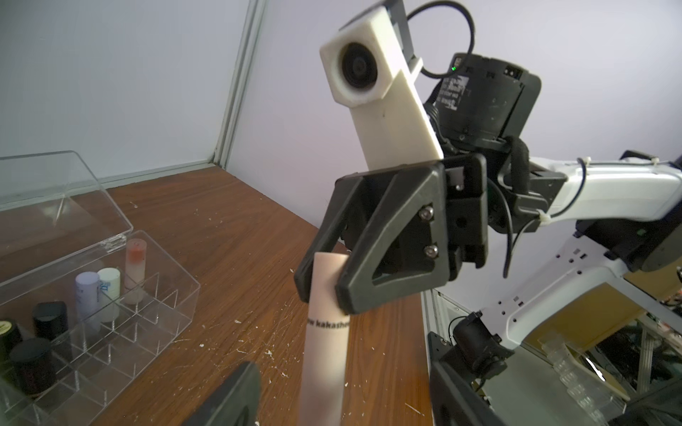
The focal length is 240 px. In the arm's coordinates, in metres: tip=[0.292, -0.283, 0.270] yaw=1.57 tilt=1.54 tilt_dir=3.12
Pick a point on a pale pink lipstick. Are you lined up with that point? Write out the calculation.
Pale pink lipstick: at (327, 354)
Where the gripper would land, going straight down: (336, 375)
Error right in the image ~ -0.006 m
Error up in the image ~ 0.004 m
Image right, in the arm's axes = (cos(yaw), sin(yaw)) = (cos(1.57), sin(1.57)) = (0.001, 1.000)
Image up, in the arm's axes = (-sin(yaw), cos(yaw)) = (-1.000, 0.001)
Move = error right * image right + error up * image up = -0.006 * (0.001, 1.000) + 0.004 * (-1.000, 0.001) = (-0.004, -0.006) m
New position = tip + move = (0.292, -0.283) + (-0.004, -0.006) = (0.288, -0.289) m
Length of the move = sqrt((-0.004)**2 + (-0.006)**2) = 0.007 m
Lined up (within 0.02 m)? 0.007 < 0.02, so yes
